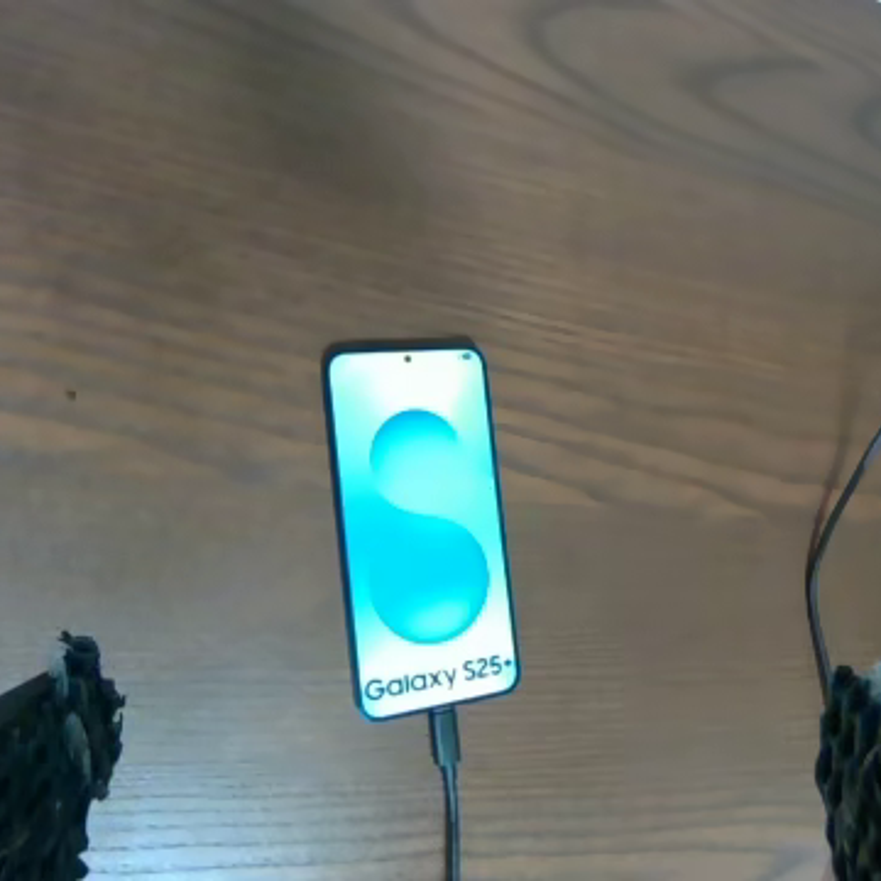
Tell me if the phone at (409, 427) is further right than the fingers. Nope.
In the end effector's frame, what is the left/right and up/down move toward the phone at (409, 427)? 2.8 cm left, 7.5 cm down.
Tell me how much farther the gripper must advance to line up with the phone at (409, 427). 24.4 cm.
